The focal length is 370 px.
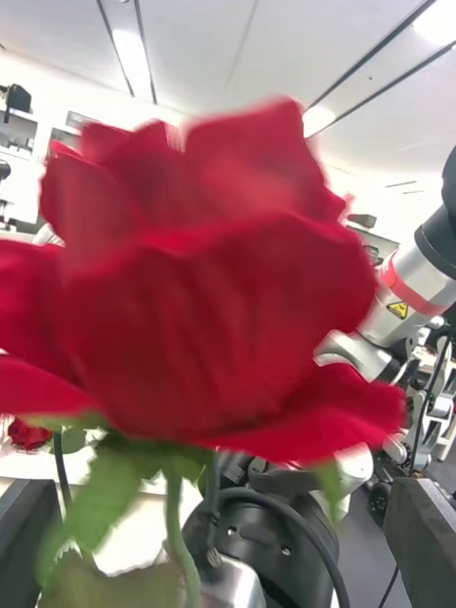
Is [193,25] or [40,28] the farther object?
[40,28]

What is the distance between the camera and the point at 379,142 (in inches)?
164.46

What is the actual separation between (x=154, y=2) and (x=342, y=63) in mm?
1640

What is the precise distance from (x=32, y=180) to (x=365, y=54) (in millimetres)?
2783

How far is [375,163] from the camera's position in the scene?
15.621 ft

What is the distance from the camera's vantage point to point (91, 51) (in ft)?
13.35

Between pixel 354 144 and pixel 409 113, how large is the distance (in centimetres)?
94.3

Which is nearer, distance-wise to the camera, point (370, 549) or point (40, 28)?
point (370, 549)

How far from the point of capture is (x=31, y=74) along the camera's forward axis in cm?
468.0

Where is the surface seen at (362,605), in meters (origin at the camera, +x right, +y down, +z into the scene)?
(0.555, 1.227, 1.497)

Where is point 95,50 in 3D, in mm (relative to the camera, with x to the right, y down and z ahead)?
(-1423, -2774, 4024)

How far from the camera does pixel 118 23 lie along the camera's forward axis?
11.285 feet

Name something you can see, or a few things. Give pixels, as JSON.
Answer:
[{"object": "bloom", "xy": [210, 314]}]

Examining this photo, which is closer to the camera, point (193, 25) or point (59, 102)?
point (193, 25)

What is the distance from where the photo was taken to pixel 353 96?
138.15 inches

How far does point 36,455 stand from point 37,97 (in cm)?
544.3

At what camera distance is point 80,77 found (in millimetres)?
4784

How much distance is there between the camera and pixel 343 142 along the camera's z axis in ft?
14.59
